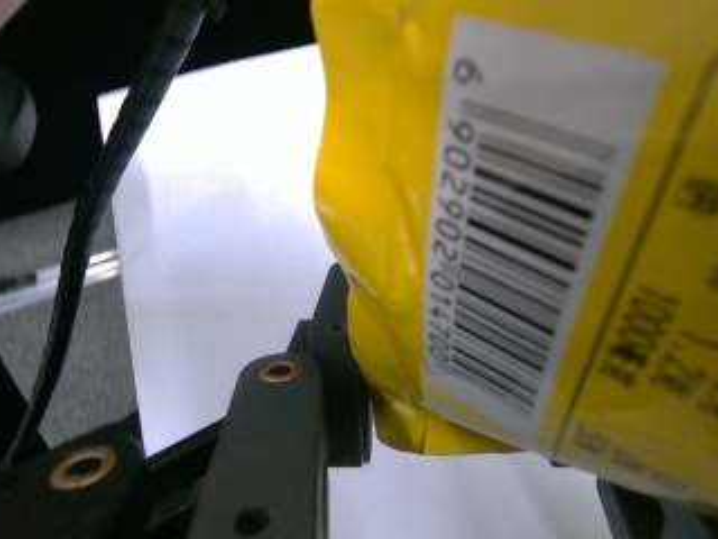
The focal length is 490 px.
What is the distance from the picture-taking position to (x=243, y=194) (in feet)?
0.957

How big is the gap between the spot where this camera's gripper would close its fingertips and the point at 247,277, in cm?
15.6

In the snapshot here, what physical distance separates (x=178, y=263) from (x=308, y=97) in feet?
0.537

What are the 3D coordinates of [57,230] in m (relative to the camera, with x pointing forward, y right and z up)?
(1.273, -0.742, 0.097)

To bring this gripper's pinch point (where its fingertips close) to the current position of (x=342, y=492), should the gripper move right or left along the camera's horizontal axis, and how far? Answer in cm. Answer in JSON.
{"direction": "left", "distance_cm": 2.5}

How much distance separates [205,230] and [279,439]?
8.90 inches

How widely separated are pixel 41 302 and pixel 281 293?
114.3 centimetres

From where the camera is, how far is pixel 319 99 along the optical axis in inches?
13.87

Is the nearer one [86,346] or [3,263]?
[86,346]

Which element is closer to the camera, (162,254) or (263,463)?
(263,463)

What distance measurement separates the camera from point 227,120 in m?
0.346

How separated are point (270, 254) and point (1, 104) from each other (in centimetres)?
13.2

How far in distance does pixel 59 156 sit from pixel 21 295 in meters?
0.327

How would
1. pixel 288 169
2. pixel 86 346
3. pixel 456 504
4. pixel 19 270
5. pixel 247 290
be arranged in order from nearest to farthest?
pixel 456 504 → pixel 247 290 → pixel 288 169 → pixel 86 346 → pixel 19 270

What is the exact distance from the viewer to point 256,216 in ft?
0.911

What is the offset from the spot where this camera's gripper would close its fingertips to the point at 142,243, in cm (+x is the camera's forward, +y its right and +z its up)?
(16.3, -13.5, 2.0)

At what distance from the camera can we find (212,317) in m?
0.235

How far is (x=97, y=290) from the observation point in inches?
46.38

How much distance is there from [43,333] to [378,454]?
1.141 meters

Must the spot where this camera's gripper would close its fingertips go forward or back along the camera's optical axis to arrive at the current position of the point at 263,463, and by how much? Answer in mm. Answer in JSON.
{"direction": "back", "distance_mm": 50}

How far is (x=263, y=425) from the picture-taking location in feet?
0.224

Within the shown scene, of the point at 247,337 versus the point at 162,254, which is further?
the point at 162,254

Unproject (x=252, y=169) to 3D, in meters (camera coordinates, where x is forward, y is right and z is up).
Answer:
(0.307, -0.064, 0.061)

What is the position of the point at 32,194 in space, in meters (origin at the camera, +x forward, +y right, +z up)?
(1.186, -0.745, 0.173)

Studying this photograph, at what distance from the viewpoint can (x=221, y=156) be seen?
319 mm

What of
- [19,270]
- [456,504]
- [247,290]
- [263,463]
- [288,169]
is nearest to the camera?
[263,463]

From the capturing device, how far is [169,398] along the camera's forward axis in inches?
8.25
